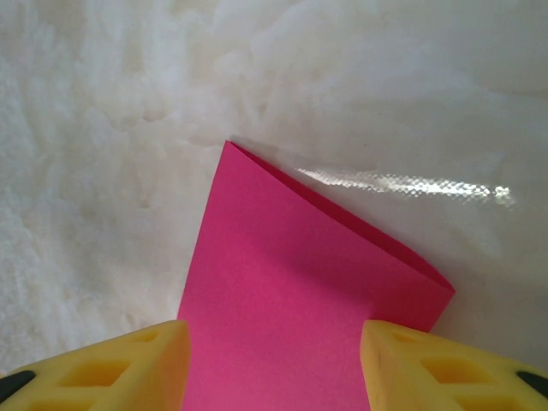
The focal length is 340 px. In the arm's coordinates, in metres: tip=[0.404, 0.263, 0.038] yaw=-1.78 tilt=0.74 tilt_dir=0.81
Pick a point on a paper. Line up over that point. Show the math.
Paper: at (289, 273)
Spot straight below the gripper: (322, 308)
Offset right in the picture: about -0.012 m
Offset up in the picture: about 0.010 m
Picture right, in the arm's axes = (cos(yaw), sin(yaw)) = (cos(-1.78), sin(-1.78)) = (-0.208, -0.978)
Picture up, in the arm's axes = (-sin(yaw), cos(yaw)) = (0.978, -0.208)
Move = offset right * picture right + offset up * picture up = -0.012 * (-0.208, -0.978) + 0.010 * (0.978, -0.208) = (0.012, 0.010) m
Target = tip + move = (0.404, 0.263) + (0.012, 0.010) = (0.416, 0.273) m
Length of the move = sqrt(0.012^2 + 0.010^2) = 0.016 m
Lined up already (within 0.02 m)? 0.016 < 0.02, so yes
